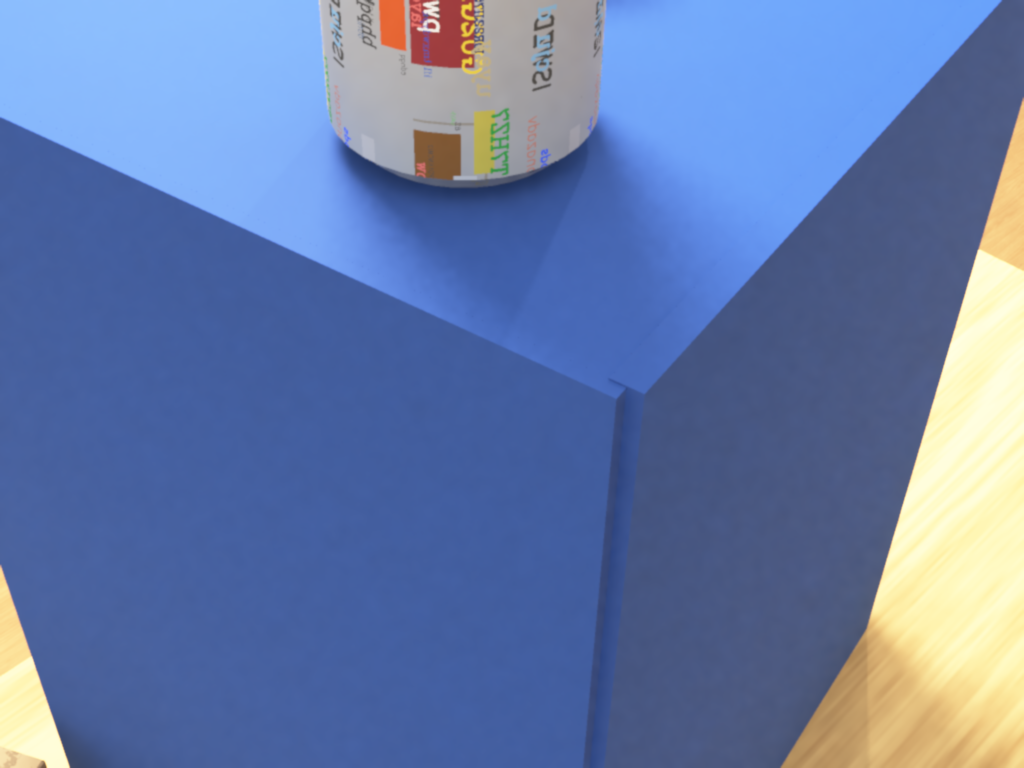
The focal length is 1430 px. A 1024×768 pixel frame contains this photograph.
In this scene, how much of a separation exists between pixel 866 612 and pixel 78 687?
0.32 metres

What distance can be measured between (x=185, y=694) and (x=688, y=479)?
219mm

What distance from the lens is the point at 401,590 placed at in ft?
1.11

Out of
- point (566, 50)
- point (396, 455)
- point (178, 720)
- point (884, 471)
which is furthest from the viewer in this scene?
point (884, 471)

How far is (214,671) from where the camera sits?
42.8 centimetres

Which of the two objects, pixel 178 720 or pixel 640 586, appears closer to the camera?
pixel 640 586

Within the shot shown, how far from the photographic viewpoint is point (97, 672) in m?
0.49

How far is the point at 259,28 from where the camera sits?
0.35 meters

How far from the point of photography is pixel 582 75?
11.60 inches

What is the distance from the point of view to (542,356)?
265 mm

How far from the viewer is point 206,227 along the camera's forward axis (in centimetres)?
30.0

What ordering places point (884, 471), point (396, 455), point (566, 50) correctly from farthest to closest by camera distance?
point (884, 471) > point (396, 455) > point (566, 50)

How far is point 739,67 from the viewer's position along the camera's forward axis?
1.129ft

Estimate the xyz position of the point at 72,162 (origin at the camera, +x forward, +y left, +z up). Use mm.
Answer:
(316, 97, 49)

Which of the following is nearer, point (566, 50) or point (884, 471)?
point (566, 50)

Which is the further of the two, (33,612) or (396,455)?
(33,612)

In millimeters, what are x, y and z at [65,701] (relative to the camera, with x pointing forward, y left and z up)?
(521, 162, -116)

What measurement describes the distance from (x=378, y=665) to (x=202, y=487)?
64 millimetres

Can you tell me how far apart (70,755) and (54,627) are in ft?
0.31

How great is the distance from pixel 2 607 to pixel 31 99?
1.61 meters

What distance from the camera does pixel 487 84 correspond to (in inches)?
11.09

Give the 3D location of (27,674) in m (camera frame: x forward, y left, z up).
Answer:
(0.602, 0.204, -0.122)

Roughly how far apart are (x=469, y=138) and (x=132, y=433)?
0.14 meters
